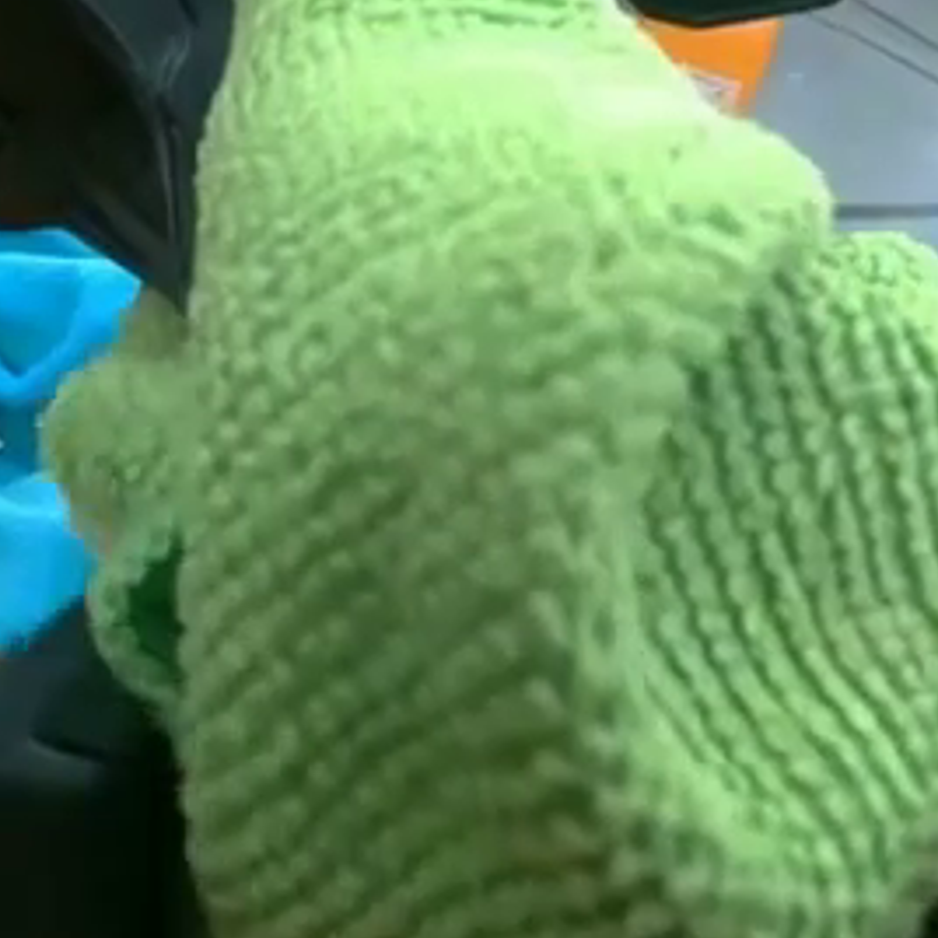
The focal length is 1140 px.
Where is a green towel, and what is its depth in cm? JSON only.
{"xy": [579, 484], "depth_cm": 5.0}
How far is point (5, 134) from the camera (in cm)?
12.3
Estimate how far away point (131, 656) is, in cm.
6.8
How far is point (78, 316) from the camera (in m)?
0.371
